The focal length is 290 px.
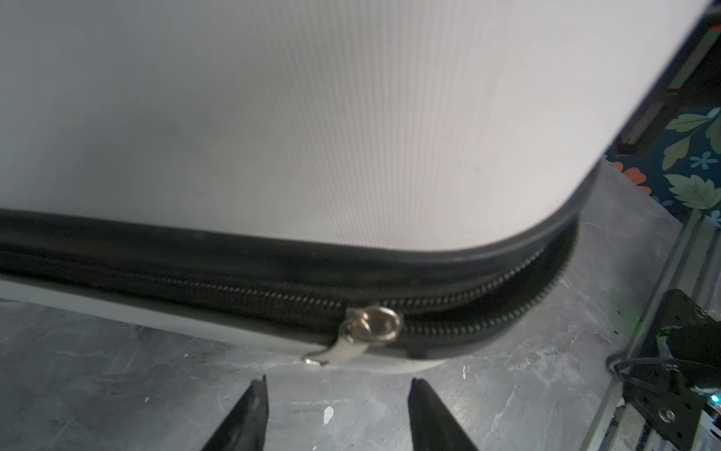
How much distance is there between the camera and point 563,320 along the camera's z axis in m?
0.38

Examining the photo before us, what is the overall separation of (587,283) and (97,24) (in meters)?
0.53

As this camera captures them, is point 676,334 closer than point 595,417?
No

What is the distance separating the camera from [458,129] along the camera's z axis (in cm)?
5.1

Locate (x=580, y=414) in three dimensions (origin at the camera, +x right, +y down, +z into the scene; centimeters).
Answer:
(23.8, 19.2, 32.2)

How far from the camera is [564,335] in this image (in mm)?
365

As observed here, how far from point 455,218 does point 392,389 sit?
0.875 ft

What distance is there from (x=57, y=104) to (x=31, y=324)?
29.6cm

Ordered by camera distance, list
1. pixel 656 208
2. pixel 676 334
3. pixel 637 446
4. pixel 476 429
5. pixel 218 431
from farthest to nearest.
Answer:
pixel 656 208 → pixel 676 334 → pixel 637 446 → pixel 476 429 → pixel 218 431

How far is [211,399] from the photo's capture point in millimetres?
237

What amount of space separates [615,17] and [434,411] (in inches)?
3.11

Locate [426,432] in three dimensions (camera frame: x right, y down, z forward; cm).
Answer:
(1.6, 4.9, 7.1)

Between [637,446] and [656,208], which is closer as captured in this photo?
[637,446]

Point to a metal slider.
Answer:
(372, 324)

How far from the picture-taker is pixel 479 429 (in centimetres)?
28.6

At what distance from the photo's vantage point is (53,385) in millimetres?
213

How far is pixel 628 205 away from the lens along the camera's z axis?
1.716 feet

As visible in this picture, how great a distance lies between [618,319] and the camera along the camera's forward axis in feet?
1.31
